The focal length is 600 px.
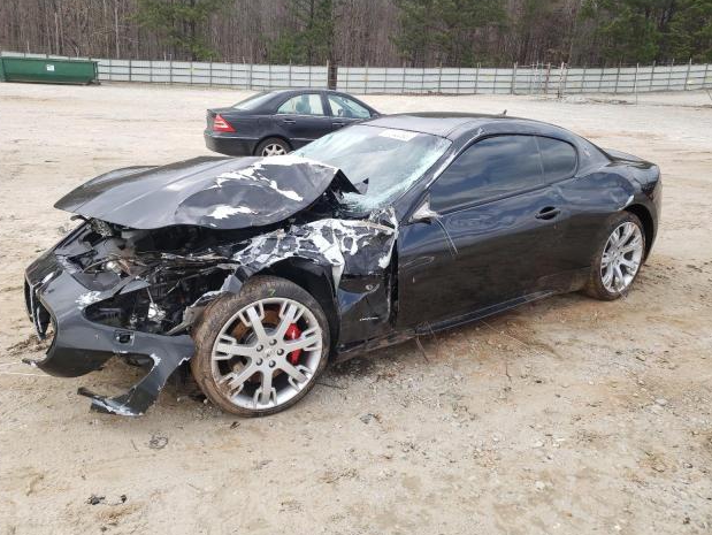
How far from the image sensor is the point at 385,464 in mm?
2783

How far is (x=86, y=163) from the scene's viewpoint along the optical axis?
9910 millimetres

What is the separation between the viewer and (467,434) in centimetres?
304

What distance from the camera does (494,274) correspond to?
380 cm

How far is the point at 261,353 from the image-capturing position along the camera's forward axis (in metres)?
3.01

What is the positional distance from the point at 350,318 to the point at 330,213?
0.62 m

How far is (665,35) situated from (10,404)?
57.1m

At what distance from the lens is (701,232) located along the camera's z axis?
6943mm

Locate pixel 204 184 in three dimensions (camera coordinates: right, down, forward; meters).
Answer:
(-0.83, -0.45, 3.29)

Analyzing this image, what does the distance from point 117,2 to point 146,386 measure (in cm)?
6216

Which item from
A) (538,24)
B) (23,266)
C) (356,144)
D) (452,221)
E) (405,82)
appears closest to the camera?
(452,221)

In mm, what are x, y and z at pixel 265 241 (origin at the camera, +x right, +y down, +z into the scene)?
(-466, -136, 3089)

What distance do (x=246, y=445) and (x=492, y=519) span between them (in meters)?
1.16

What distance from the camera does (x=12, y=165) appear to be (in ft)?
31.2

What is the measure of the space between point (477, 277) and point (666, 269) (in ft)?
9.47

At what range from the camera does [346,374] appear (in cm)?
356

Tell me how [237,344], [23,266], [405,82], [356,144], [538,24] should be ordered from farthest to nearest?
[538,24] → [405,82] → [23,266] → [356,144] → [237,344]

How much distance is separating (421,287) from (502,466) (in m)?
1.08

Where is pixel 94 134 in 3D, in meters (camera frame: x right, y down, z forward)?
(-5.82, -2.97, 13.38)

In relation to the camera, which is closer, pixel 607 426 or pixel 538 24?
pixel 607 426

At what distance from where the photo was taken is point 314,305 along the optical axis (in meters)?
3.11

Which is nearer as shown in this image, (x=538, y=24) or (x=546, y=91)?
(x=546, y=91)

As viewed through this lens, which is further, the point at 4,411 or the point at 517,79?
the point at 517,79
